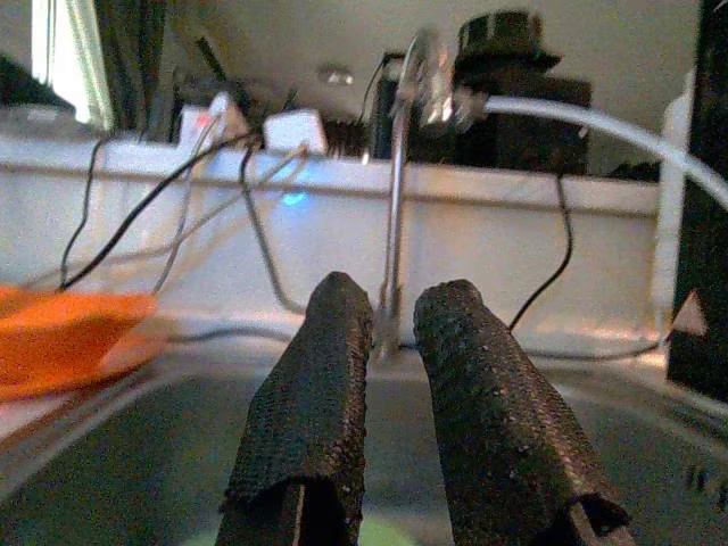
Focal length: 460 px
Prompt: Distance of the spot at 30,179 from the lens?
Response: 548 mm.

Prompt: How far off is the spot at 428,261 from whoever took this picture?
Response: 587 mm.

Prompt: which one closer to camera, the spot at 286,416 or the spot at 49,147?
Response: The spot at 286,416.

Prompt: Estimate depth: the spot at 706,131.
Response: 449 mm.

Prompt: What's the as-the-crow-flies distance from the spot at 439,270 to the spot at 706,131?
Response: 314 mm.

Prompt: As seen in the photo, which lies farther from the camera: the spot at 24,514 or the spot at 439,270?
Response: The spot at 439,270.

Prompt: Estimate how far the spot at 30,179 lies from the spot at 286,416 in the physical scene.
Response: 637 mm.

